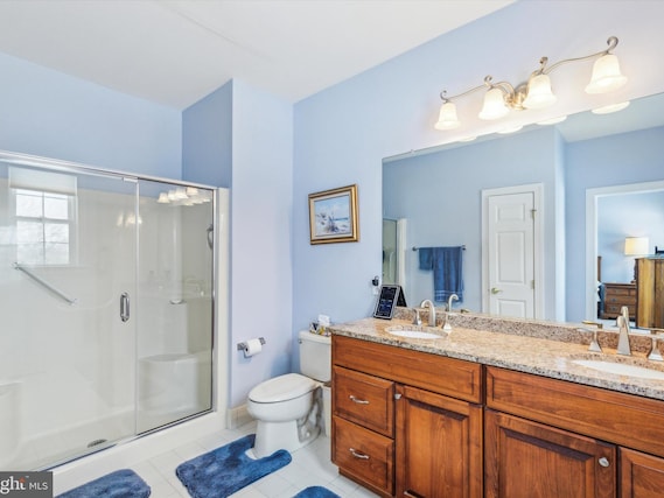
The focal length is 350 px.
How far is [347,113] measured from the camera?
8.46 feet

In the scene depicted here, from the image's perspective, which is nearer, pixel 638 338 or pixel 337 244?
pixel 638 338

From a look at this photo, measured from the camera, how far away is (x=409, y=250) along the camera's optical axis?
2.24 m

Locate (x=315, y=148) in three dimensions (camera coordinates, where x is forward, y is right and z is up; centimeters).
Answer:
(279, -13, 80)

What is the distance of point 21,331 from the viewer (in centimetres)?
233

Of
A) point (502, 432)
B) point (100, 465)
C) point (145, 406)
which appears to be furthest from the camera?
point (145, 406)

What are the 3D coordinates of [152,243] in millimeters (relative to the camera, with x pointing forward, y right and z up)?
(2613, -1313, 42)

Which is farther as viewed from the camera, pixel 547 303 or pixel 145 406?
pixel 145 406

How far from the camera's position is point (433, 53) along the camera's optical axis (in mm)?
2075

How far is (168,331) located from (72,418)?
0.76 metres

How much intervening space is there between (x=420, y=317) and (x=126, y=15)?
2.39 meters

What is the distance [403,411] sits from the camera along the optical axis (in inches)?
63.0

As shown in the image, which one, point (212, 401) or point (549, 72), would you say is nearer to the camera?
point (549, 72)

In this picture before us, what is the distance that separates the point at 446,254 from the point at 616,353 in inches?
36.7

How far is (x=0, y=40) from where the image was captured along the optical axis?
87.2 inches

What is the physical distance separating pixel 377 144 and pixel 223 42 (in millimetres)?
1147

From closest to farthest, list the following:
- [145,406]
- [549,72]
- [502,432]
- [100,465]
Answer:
[502,432] < [549,72] < [100,465] < [145,406]

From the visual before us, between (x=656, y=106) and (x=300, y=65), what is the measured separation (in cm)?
199

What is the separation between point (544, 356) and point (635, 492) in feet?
1.49

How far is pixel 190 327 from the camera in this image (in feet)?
9.04

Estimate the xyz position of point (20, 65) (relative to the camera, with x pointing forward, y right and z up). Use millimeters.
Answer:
(2436, -2093, 1234)

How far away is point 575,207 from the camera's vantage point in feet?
5.26

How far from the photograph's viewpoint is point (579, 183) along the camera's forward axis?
5.24 ft
